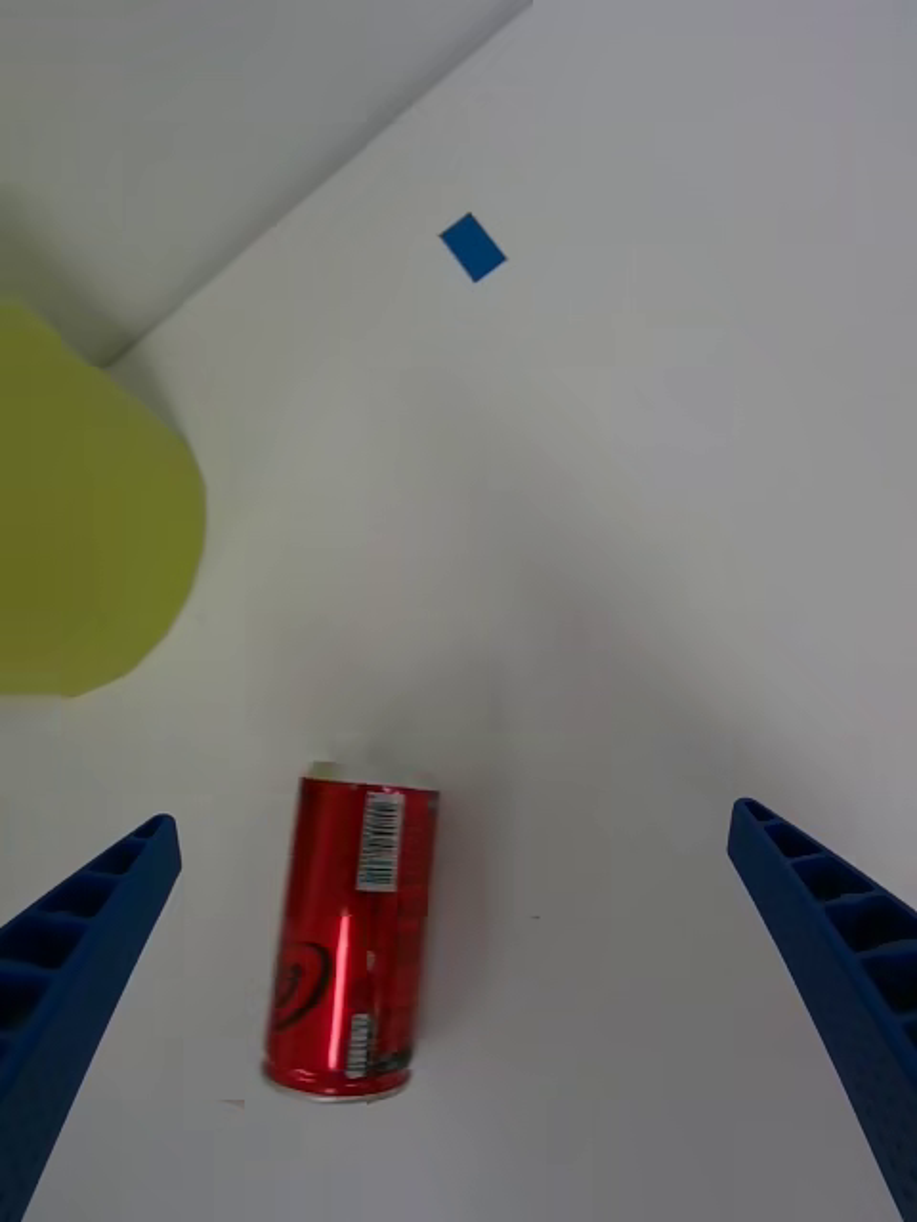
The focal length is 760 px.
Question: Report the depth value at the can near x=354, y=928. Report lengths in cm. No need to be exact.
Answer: 25 centimeters

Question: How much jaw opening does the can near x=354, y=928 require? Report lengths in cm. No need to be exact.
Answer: 5 centimeters

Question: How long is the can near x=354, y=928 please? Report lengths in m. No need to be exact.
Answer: 0.10 meters

